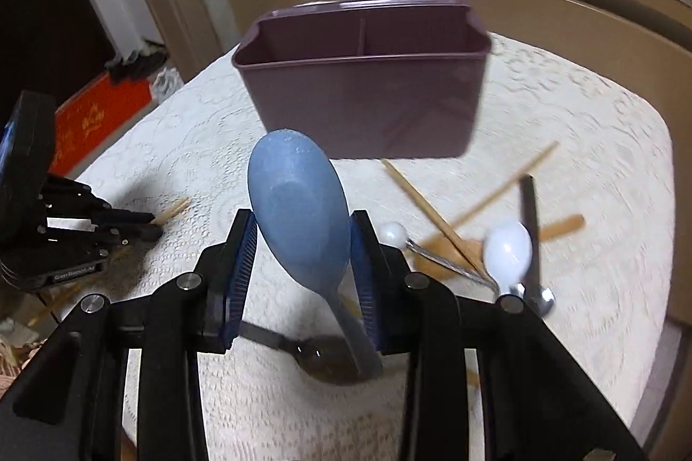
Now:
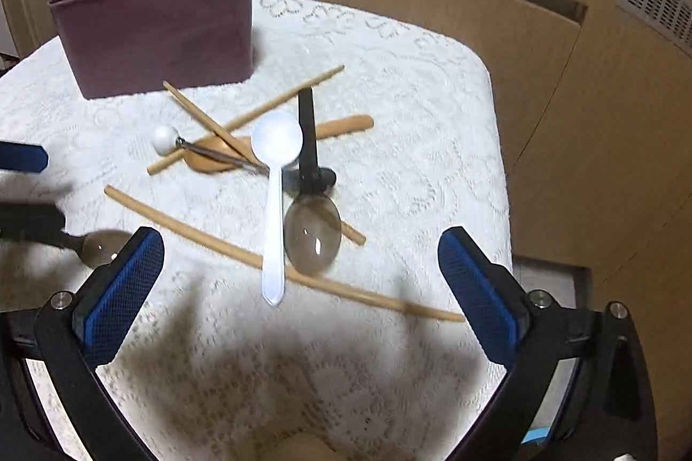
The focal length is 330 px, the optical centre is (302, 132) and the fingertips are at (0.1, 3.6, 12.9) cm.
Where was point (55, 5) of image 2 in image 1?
[244, 67]
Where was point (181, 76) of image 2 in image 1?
[395, 145]
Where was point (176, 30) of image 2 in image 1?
[395, 103]
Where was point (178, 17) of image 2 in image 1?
[399, 91]
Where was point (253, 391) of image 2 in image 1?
out of view
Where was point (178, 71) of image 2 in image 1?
[391, 140]
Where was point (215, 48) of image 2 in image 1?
[439, 123]
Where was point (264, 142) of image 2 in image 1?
[496, 255]
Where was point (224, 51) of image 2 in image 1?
[450, 126]
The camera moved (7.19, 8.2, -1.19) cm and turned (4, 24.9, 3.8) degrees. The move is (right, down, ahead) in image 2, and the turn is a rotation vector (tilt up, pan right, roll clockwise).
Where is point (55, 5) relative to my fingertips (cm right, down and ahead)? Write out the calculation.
Same point in image 1: (244, 67)
Lens distortion: too large to triangulate
Depth: about 20.6 cm
Right of the camera: about -21.0 cm
Down from the camera: about -10.8 cm
Offset = (right, down, depth) - fingertips = (-21.0, -10.8, 20.6) - (0.1, 3.6, 12.9) = (-21.1, -14.4, 7.7) cm
Between the fingers? no
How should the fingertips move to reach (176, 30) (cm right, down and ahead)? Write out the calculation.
Same point in image 1: (395, 103)
Lens distortion: too large to triangulate
Depth: about 25.1 cm
Right of the camera: about -10.5 cm
Down from the camera: about -8.5 cm
Offset = (right, down, depth) - fingertips = (-10.5, -8.5, 25.1) - (0.1, 3.6, 12.9) = (-10.6, -12.1, 12.2) cm
Between the fingers? no
